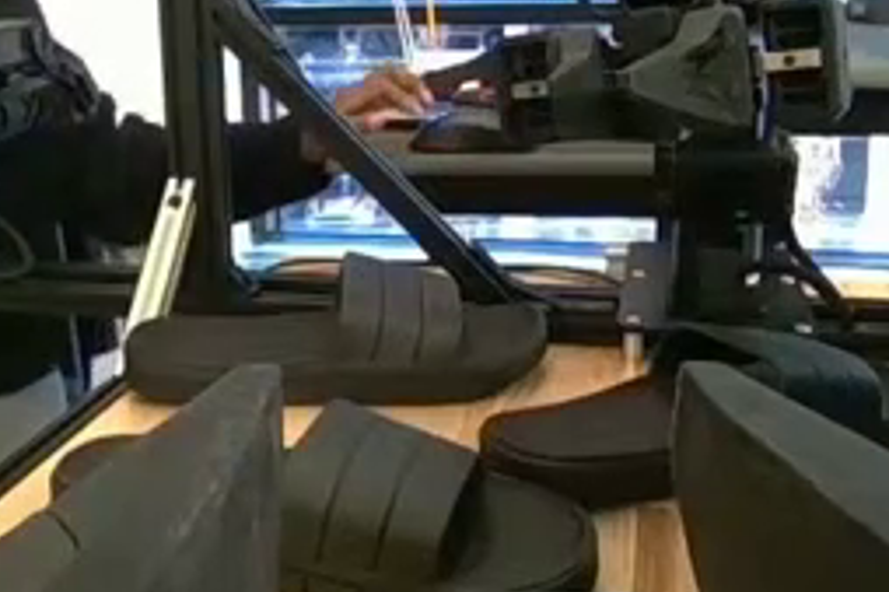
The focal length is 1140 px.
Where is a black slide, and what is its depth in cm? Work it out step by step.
Position in the image: (407, 348)
Edge pixels: (141, 329), (544, 329)
Apparent span = 544 - 141 = 403 px
Actual span: about 25.7 cm
Distance = focal length * actual span / apparent span = 1140 * 25.7 / 403 = 72.7 cm
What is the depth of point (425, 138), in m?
1.118
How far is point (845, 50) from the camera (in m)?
0.573
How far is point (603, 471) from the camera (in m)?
0.540
